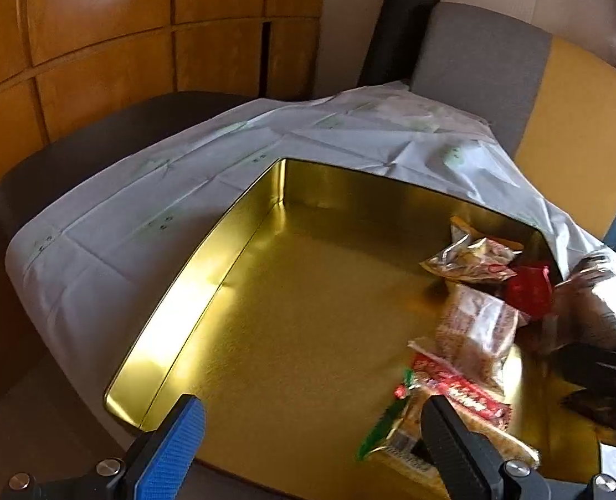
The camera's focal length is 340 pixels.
Along the camera's viewing axis, pixel x=243, y=457 is 165 millimeters out.
The camera is separated from pixel x=514, y=473 by 57 millimeters.
As far as I can tell, pixel x=145, y=365 is 170 millimeters from the camera.
Depth-wise, pixel x=303, y=40 exceeds pixel x=49, y=399 by 566 millimeters.
